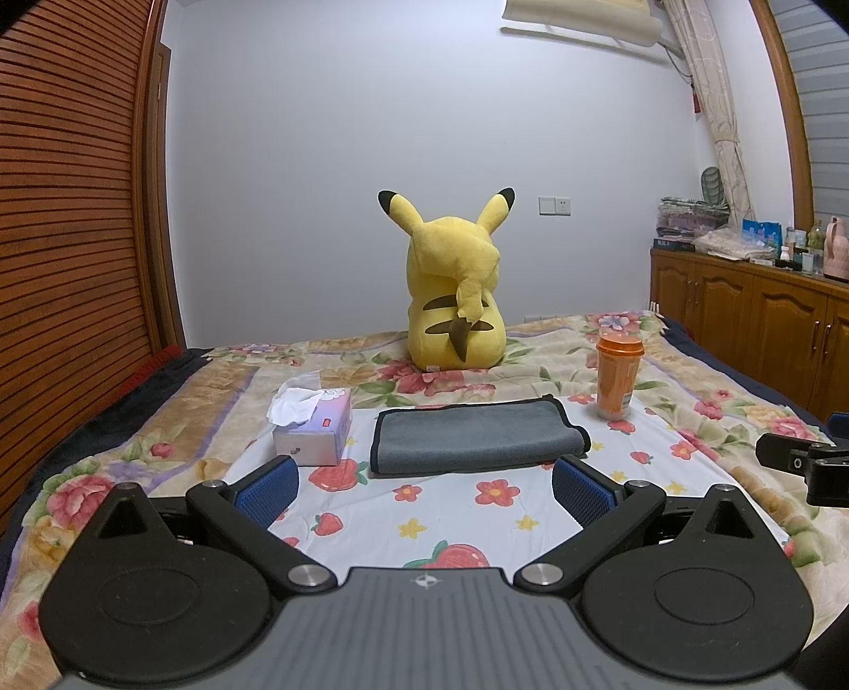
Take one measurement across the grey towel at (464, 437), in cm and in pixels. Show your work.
Physical span ≈ 30.4 cm
Edges: (371, 446), (583, 427)
Span in the image = √((583 − 371)² + (446 − 427)²) = 213 px
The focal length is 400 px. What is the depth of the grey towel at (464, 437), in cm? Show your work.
Distance = focal length × physical span ÷ span in the image = 400 × 30.4 ÷ 213 = 57.1 cm
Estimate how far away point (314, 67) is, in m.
1.47
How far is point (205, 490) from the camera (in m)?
0.09
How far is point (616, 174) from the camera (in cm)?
175.0
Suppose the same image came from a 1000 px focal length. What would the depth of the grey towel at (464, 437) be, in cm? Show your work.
Distance = focal length × physical span ÷ span in the image = 1000 × 30.4 ÷ 213 = 142.7 cm
